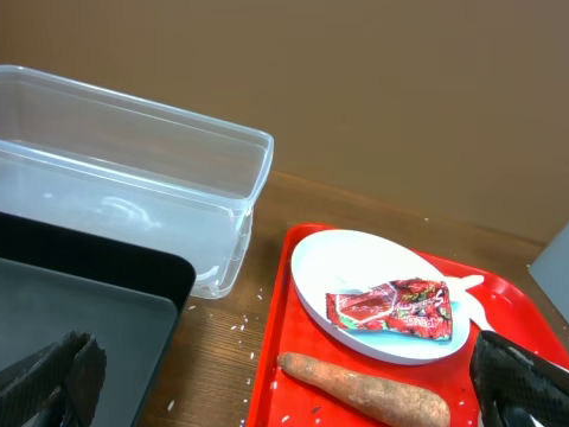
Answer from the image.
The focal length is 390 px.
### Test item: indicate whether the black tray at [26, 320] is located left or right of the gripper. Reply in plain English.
Easy: left.

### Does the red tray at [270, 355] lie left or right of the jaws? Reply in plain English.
Pretty sure it's left.

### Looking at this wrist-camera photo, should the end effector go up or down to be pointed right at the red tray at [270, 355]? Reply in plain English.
In the picture, down.

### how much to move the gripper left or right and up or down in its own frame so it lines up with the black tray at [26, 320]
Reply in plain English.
Shift 0.188 m to the left and 0.118 m down.

